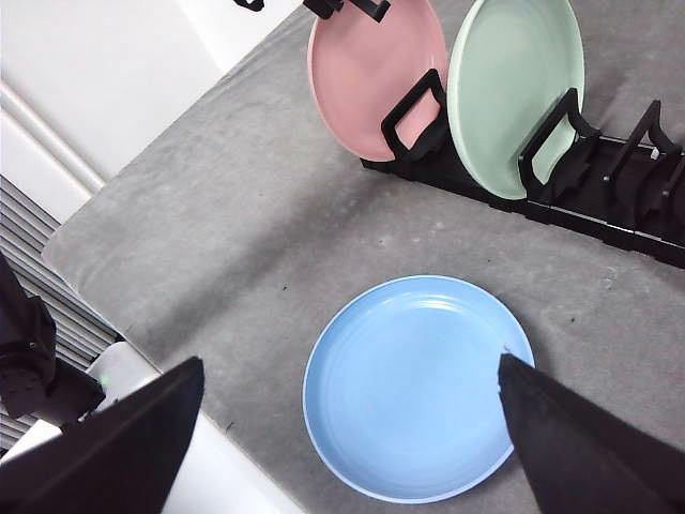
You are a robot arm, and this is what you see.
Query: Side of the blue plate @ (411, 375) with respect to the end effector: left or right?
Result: right
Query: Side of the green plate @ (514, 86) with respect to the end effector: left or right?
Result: right
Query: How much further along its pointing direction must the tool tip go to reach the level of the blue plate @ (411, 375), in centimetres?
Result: 25.7 centimetres in the pointing direction.
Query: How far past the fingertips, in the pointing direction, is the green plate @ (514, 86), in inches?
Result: Still 15.3 inches.
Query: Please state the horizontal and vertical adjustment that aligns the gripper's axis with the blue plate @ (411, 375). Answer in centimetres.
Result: Move the gripper 5.3 centimetres right and 18.2 centimetres down.
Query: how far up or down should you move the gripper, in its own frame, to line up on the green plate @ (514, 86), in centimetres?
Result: Move the gripper 5.5 centimetres up.
